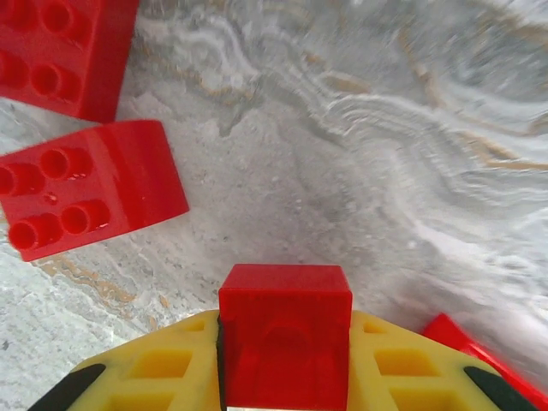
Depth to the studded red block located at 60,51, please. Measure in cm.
approx. 9.0 centimetres
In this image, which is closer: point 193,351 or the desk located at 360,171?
point 193,351
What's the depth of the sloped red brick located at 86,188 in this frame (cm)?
approx. 9.5 centimetres
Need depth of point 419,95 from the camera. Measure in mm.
approx. 107 millimetres
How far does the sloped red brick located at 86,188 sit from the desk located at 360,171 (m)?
approx. 0.084 metres
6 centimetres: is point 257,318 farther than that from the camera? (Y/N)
Y
